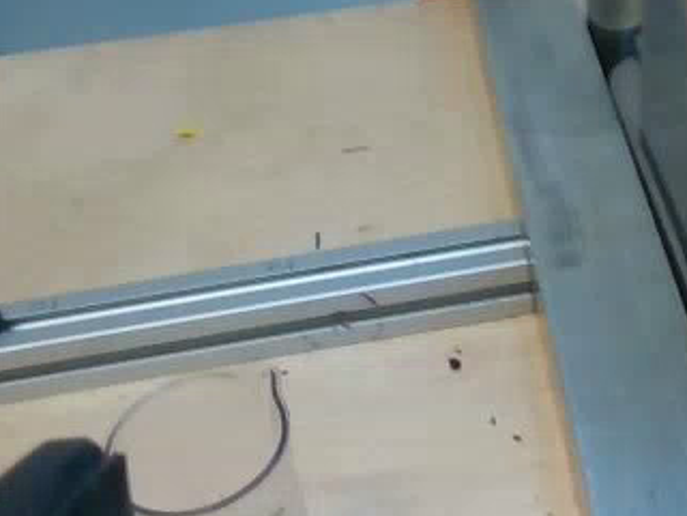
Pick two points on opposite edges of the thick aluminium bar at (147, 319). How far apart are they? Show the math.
Actual size ≈ 3.7 cm
Edges: (142, 285), (157, 374)
Apparent size = √((157 − 142)² + (374 − 285)²) = 90 px
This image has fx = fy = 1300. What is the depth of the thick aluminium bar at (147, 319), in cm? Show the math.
Depth = focal length × actual size / apparent size = 1300 × 3.7 / 90 = 53.4 cm
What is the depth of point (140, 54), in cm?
73.6
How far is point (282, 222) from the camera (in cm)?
61.0
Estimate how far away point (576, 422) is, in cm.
43.5
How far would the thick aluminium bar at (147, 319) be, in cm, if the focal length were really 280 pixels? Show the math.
Depth = focal length × actual size / apparent size = 280 × 3.7 / 90 = 11.5 cm
